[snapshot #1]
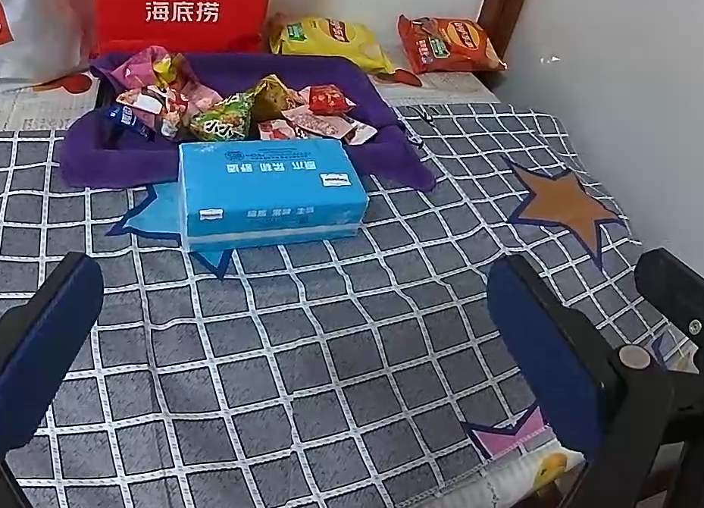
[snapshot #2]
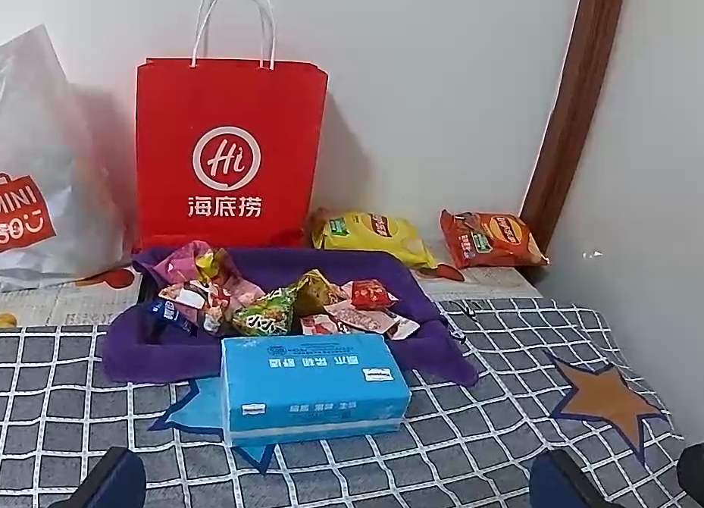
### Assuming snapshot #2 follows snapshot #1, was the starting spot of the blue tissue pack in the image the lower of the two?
no

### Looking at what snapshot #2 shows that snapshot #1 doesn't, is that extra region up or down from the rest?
up

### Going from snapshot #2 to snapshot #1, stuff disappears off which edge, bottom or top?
top

